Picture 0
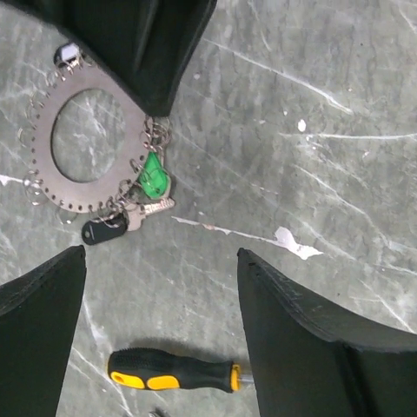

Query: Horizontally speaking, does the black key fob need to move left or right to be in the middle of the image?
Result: right
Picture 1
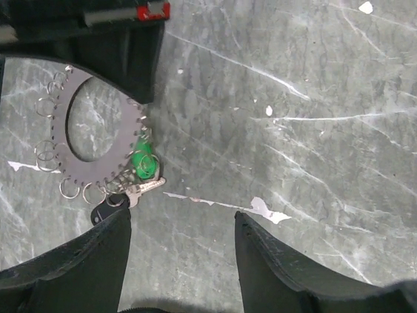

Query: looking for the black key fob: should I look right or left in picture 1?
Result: left
